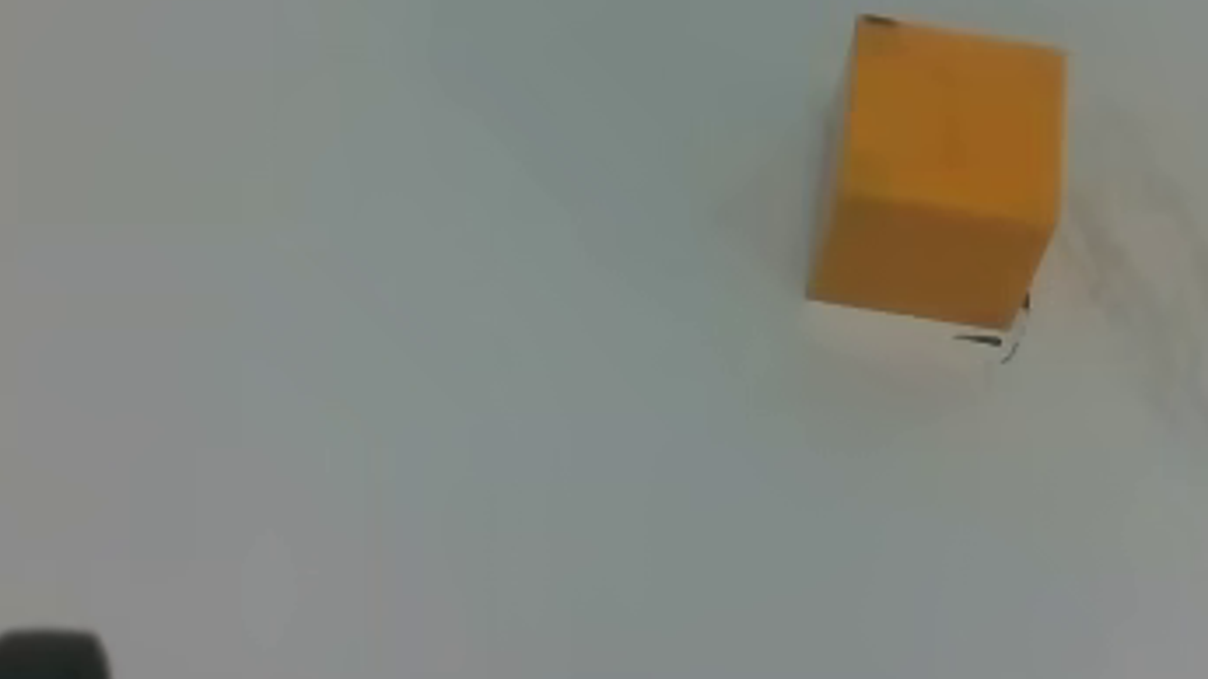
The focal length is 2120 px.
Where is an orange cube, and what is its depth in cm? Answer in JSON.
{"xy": [943, 201], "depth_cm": 36.5}
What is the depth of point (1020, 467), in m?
0.39
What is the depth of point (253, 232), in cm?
40.7
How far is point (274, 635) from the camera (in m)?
0.37
